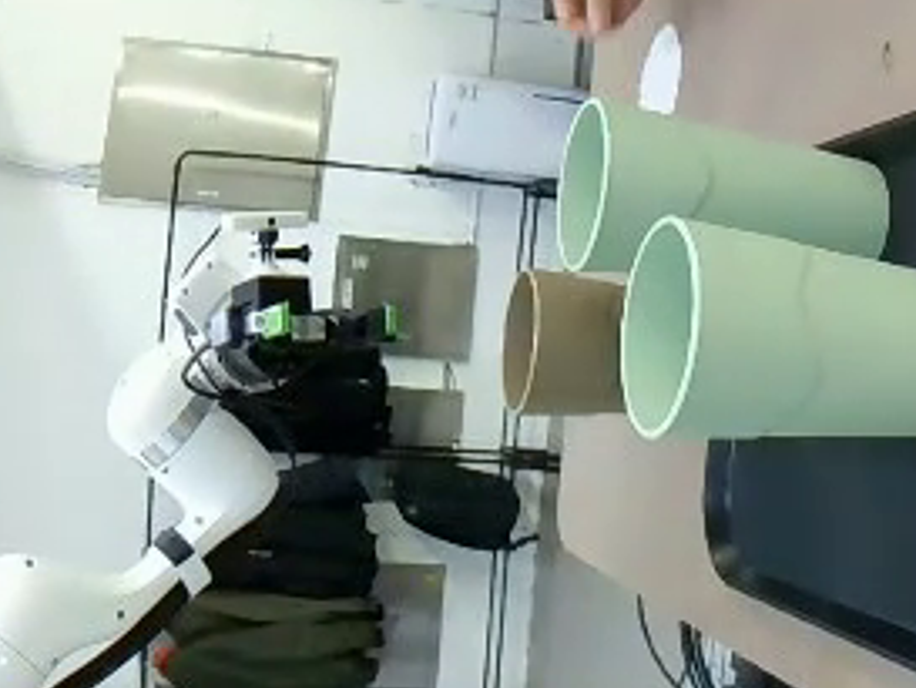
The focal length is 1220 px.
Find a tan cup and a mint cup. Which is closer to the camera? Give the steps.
Tan cup: at (565, 320), depth ~ 66.1 cm
Mint cup: at (639, 169), depth ~ 55.7 cm
Depths: 55.7 < 66.1
Answer: mint cup
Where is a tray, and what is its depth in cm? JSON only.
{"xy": [890, 542], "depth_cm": 60.0}
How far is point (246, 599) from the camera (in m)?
3.88
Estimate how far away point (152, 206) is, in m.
4.01
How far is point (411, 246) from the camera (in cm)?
427.6
